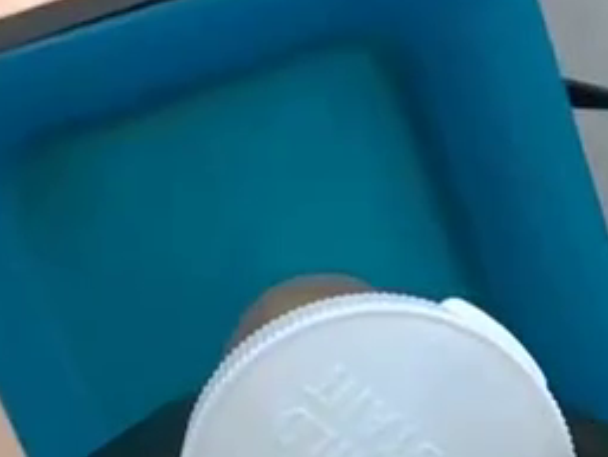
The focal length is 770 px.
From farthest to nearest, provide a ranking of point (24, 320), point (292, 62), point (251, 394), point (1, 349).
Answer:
point (292, 62)
point (24, 320)
point (1, 349)
point (251, 394)

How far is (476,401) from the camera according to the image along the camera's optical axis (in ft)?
0.279

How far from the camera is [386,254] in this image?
0.218 metres

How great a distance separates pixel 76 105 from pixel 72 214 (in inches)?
1.21

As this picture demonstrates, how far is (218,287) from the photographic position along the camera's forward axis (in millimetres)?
206

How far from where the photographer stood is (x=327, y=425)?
85 mm

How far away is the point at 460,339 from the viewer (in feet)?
0.279

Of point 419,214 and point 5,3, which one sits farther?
point 419,214

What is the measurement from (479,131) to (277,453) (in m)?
0.126

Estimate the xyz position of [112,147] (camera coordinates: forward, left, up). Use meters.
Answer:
(0.199, 0.049, 0.020)

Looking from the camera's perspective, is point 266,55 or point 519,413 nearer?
point 519,413

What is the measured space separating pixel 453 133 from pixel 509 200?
25 mm

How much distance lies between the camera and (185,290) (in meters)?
0.204

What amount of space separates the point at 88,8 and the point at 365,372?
13.1 centimetres

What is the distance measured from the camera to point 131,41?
15.0 cm

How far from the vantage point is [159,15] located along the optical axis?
0.462ft

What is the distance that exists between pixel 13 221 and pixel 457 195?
0.380 ft

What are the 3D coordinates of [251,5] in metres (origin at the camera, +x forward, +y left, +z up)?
(0.158, 0.011, 0.045)

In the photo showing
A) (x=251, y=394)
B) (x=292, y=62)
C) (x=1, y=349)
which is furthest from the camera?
(x=292, y=62)

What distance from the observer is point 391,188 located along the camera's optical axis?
0.218 meters

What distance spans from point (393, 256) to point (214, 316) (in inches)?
2.11

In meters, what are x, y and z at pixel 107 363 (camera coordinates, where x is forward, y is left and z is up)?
(0.198, 0.051, -0.035)
